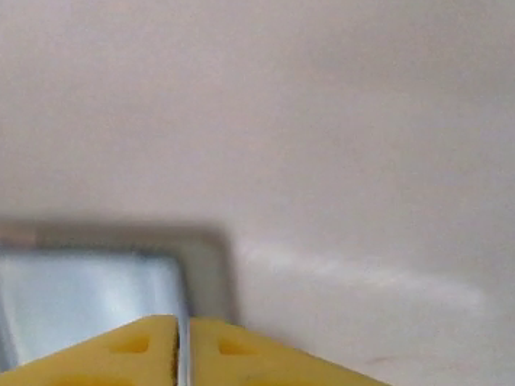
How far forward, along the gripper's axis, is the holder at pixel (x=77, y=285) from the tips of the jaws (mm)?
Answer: 69
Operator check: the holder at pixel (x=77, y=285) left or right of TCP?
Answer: left
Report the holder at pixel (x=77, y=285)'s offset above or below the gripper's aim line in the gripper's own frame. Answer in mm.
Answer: down by 48
